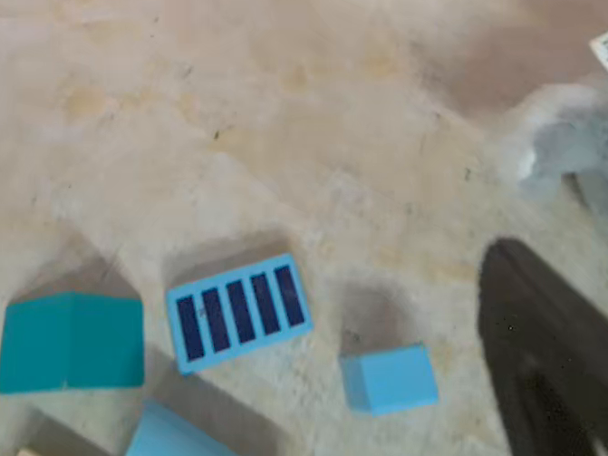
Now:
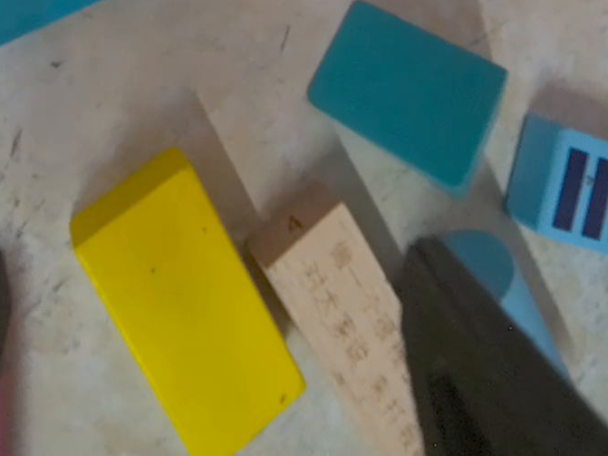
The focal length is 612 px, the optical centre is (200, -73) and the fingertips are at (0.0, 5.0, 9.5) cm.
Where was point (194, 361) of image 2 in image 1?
out of view
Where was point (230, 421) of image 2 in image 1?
out of view
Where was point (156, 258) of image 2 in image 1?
out of view
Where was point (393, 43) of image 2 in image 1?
[39, 318]
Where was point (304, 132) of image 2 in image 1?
[5, 418]
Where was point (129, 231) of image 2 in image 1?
out of view
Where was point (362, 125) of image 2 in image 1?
[42, 385]
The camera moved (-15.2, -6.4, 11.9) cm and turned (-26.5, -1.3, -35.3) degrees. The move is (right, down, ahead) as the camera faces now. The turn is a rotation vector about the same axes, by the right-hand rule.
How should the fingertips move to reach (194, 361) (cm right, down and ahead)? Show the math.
Match in image 1: out of view, so can't triangulate
Depth by eye ≈ 13.5 cm
Right of the camera ≈ -0.1 cm
Down from the camera ≈ 9.0 cm
From the fingertips = (right, down, depth) - fingertips = (-0.1, 9.0, 13.5) - (0.0, 5.0, 9.5) = (-0.1, 4.0, 4.0) cm
Would the fingertips close on that exact spot? no
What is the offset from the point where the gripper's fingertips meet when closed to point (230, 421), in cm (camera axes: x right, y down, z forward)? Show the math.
Match in image 1: out of view, so can't triangulate
Depth by eye ≈ 13.7 cm
Right of the camera ≈ 0.7 cm
Down from the camera ≈ 10.4 cm
From the fingertips = (right, down, depth) - fingertips = (0.7, 10.4, 13.7) - (0.0, 5.0, 9.5) = (0.7, 5.4, 4.2) cm
Would the fingertips close on that exact spot? no
